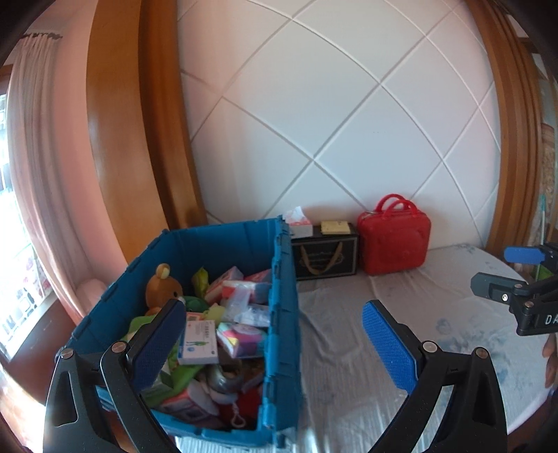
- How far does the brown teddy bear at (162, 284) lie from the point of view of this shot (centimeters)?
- 46.4 cm
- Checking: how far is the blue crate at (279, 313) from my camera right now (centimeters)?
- 29.6 cm
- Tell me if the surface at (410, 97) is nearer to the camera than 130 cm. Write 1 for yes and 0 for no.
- 1
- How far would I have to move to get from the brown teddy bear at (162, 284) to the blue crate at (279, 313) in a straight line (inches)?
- 12.8 in
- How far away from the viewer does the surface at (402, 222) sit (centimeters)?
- 67.1 cm
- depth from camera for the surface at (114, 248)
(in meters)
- 0.985 m
